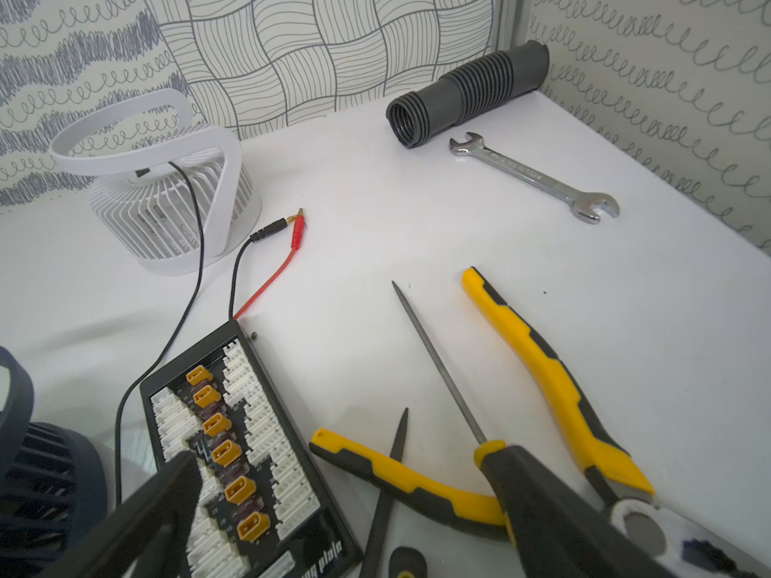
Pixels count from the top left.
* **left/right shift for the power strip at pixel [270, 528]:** Left: 3.7 centimeters.
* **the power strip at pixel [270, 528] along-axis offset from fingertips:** 2.4 centimeters.
